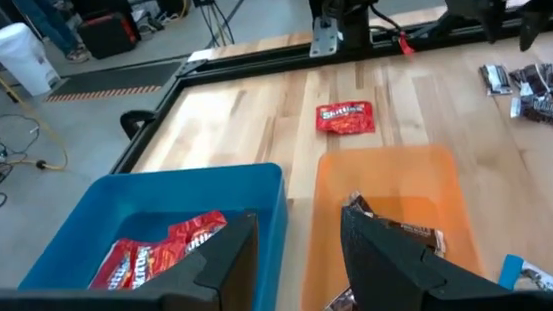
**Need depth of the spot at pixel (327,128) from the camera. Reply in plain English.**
Approximately 47 centimetres.

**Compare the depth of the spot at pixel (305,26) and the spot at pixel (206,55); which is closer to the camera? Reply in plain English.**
the spot at pixel (206,55)

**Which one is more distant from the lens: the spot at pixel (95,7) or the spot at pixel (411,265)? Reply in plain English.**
The farther one is the spot at pixel (95,7).

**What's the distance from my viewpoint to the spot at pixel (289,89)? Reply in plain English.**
That's 59 centimetres.

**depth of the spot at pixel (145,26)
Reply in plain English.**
Its depth is about 435 centimetres.

